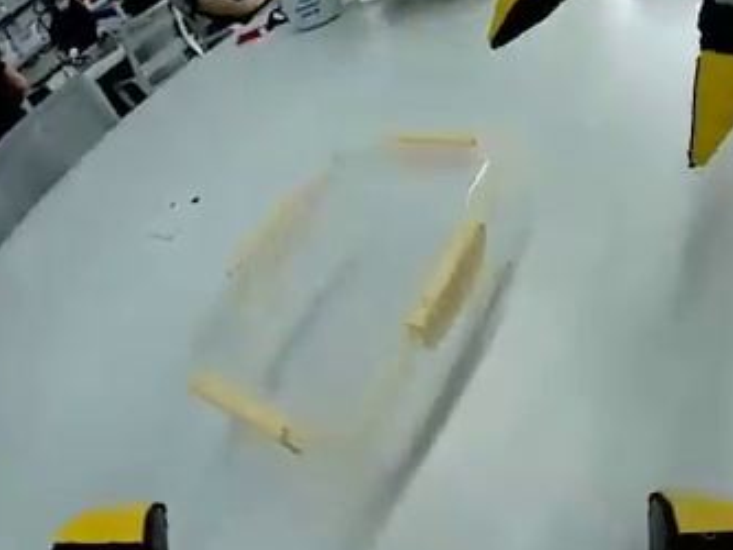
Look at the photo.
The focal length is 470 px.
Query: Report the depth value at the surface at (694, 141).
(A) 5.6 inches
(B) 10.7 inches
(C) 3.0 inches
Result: A
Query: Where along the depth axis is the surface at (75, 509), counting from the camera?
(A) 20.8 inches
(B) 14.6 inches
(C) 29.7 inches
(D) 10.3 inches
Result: D
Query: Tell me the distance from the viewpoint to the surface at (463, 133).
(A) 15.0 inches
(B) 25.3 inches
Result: A
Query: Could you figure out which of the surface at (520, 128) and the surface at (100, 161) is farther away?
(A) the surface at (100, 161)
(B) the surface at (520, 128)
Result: A
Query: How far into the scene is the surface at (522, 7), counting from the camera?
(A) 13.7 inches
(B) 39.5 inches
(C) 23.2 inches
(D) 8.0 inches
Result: D
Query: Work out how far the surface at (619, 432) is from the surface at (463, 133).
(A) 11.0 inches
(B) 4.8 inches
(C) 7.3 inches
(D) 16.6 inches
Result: A
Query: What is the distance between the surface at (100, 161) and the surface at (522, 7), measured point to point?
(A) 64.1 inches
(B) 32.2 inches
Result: B
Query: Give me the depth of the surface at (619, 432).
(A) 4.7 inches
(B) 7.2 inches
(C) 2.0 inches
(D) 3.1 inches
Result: B
